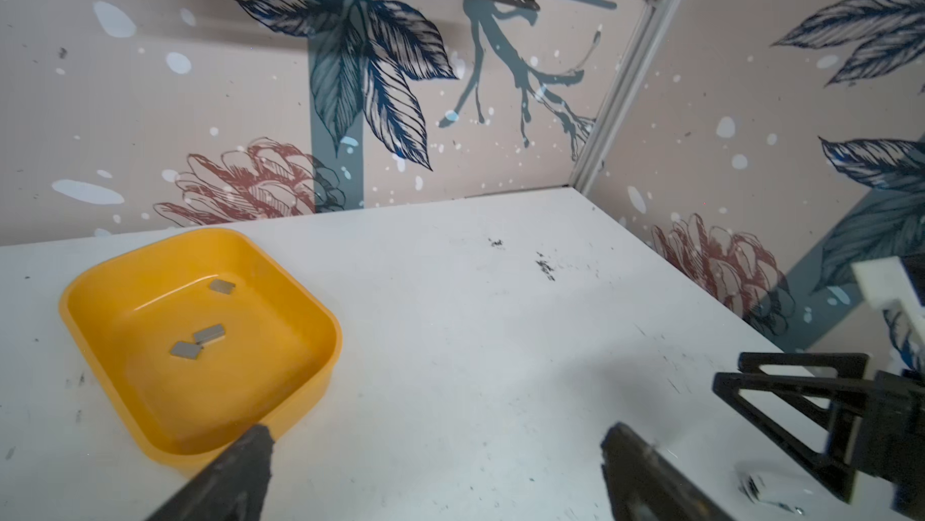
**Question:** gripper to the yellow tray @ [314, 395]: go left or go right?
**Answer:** left

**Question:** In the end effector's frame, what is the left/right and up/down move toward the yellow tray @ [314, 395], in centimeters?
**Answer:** left by 10.8 centimetres and down by 16.9 centimetres

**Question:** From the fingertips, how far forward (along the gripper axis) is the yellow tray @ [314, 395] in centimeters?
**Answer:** 16.3 centimetres

